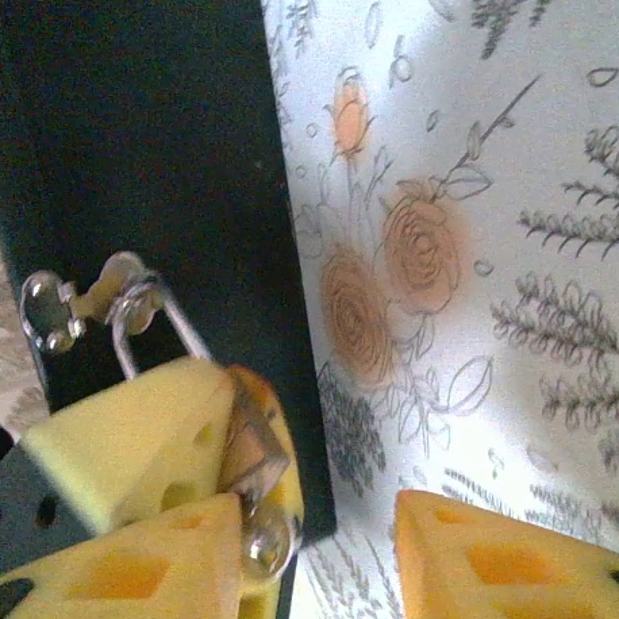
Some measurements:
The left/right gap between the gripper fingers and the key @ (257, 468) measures 1.3 cm to the left.
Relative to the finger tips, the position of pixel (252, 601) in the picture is lower.
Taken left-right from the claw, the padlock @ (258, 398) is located 1.3 cm to the left.
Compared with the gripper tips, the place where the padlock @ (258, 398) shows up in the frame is higher.
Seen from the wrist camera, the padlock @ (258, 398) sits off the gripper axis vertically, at 0.6 cm up.
